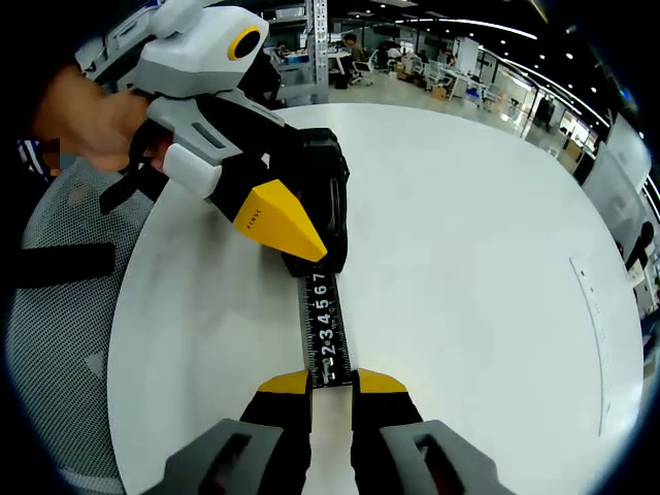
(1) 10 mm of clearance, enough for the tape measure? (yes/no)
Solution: no
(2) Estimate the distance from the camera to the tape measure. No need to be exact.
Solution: about 109 mm
